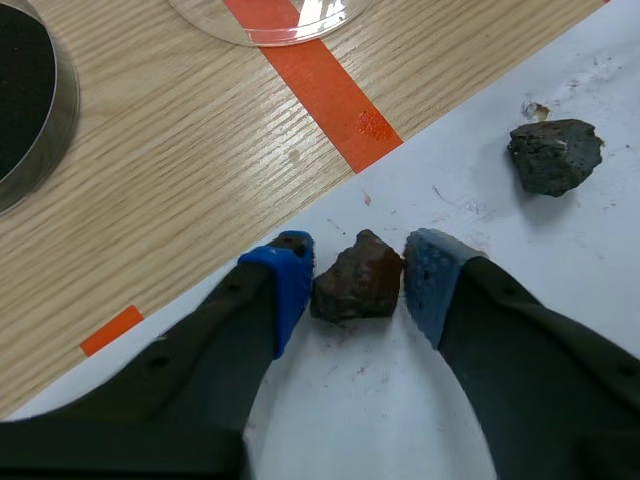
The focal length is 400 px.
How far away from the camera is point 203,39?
141 mm

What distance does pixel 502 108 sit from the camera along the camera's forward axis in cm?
13.5

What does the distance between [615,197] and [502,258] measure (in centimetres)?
4.5

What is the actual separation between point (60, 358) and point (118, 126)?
0.251ft

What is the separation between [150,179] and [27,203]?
1.59 inches

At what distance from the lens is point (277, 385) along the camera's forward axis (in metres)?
0.12

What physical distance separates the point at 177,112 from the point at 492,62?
11.2cm

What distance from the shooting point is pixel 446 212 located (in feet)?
0.42

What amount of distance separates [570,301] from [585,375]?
0.209 feet

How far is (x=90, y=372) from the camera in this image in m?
0.12

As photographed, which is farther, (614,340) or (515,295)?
(614,340)

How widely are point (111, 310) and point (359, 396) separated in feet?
0.26

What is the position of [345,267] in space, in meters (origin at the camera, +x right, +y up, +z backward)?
(0.008, -0.009, -0.128)

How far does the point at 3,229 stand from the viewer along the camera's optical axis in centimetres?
12.6

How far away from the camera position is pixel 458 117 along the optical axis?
13.4 cm

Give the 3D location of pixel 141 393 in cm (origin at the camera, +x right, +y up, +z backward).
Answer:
(-3.0, -2.6, -6.5)

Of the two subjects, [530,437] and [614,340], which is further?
[614,340]

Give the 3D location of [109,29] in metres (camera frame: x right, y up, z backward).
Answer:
(-0.075, 0.075, -0.142)

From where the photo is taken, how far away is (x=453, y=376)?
0.384 ft

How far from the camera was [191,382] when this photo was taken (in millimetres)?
70

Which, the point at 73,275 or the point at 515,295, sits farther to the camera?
the point at 73,275
